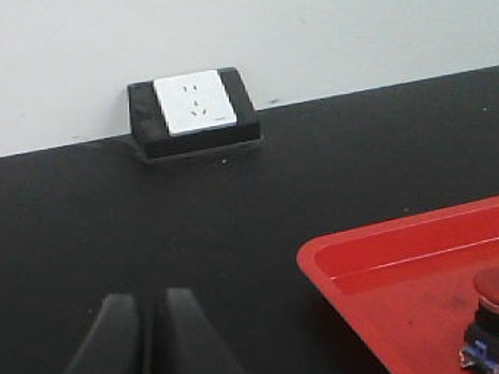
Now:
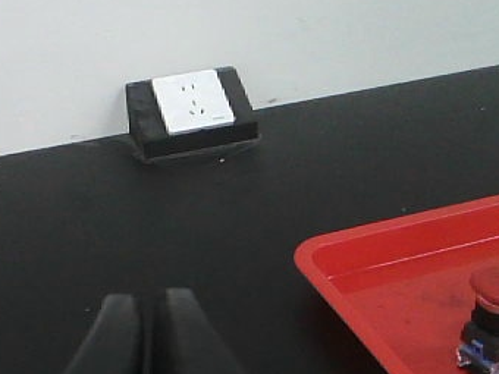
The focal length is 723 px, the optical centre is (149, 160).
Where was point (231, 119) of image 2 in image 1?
[233, 120]
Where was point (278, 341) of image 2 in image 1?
[280, 341]
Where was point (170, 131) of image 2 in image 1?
[172, 132]
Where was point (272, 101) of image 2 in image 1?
[274, 102]
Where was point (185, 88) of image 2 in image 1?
[187, 89]
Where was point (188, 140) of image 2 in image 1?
[190, 140]
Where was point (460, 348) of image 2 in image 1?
[463, 349]
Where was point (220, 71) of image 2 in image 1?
[222, 71]
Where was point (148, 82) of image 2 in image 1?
[150, 83]
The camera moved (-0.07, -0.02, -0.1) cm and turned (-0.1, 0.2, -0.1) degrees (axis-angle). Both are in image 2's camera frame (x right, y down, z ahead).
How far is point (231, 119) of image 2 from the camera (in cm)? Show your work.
Same point in image 1: (233, 120)
Lens distortion: small
With the camera's turn undone = (233, 120) rotated by (0.1, -0.2, 0.1) degrees = (231, 119)
Shift in x = 231 − 231 = 0 px, too small to triangulate
Depth by eye ≈ 88.6 cm
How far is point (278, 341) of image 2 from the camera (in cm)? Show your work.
Same point in image 1: (280, 341)
Lens distortion: small
With the camera's turn undone = (280, 341) rotated by (0.1, -0.2, 0.1) degrees = (277, 340)
Shift in x = 277 − 278 = -1 px, too small to triangulate
Depth by eye ≈ 55.3 cm
